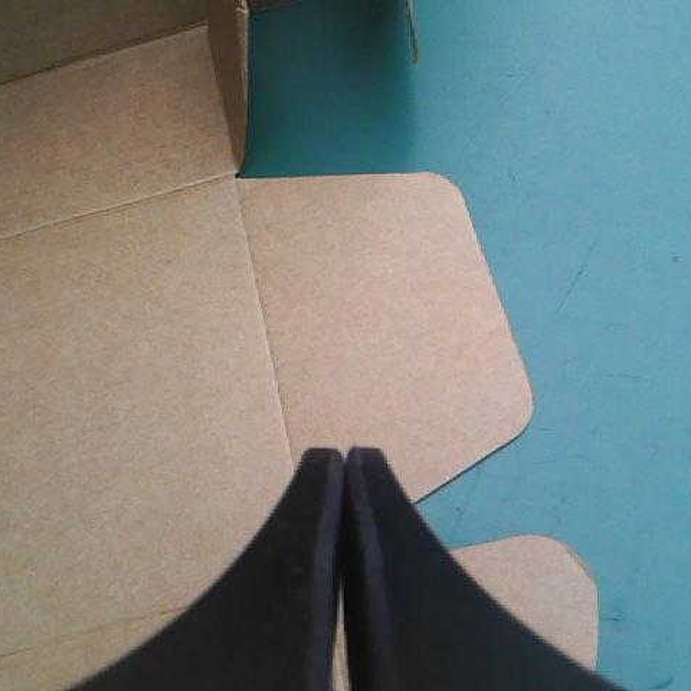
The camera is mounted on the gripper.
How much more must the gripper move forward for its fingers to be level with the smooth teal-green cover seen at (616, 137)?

about 22.0 cm

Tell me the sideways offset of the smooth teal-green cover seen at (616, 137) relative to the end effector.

right 12.2 cm

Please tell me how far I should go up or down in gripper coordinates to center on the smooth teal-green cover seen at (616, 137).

up 3.4 cm

